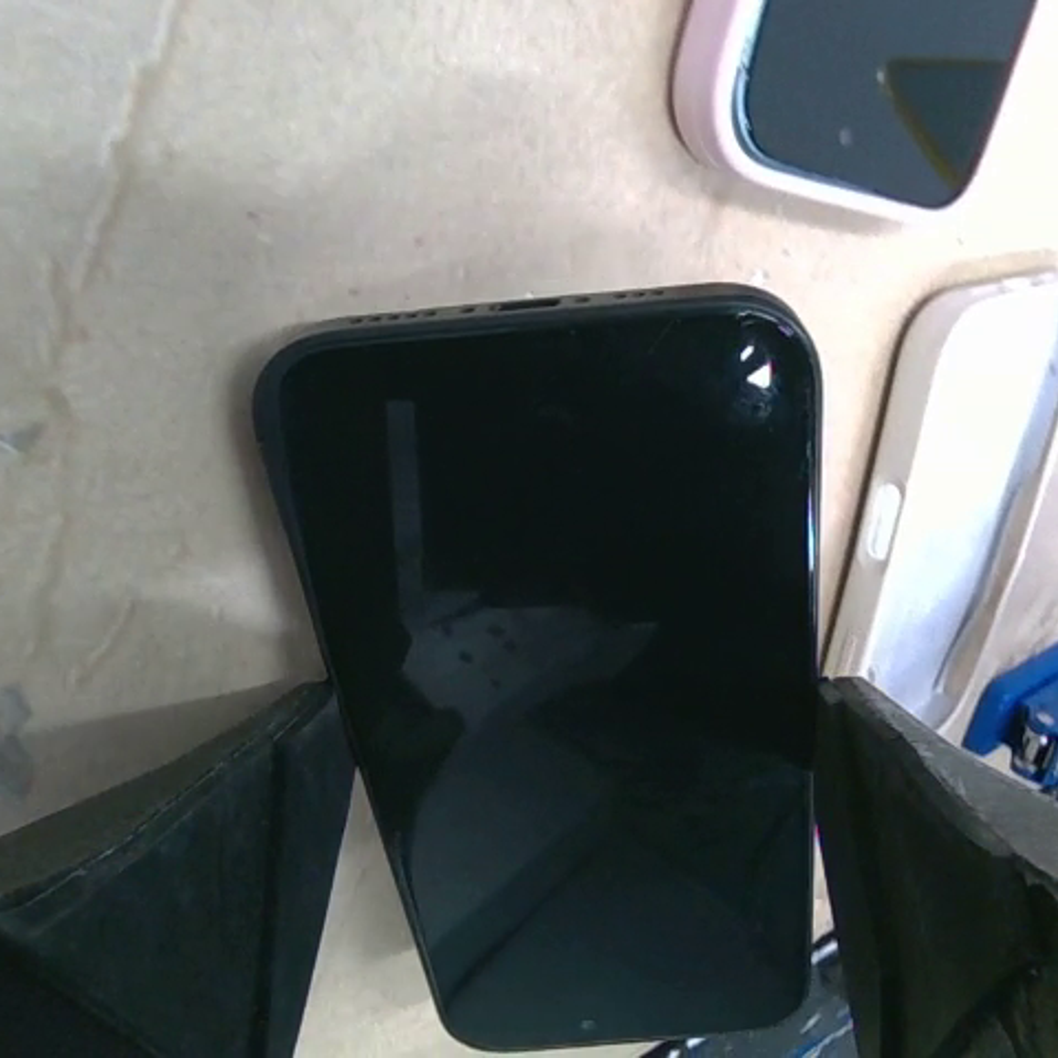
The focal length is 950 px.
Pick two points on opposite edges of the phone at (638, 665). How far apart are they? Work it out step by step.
Physical size: about 7.0 cm
Edge pixels: (337, 688), (814, 653)
Size in pixels = sqrt((814 - 337)^2 + (688 - 653)^2) = 478 px
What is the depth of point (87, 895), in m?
0.072
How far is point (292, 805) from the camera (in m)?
0.117
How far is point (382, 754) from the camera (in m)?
0.143
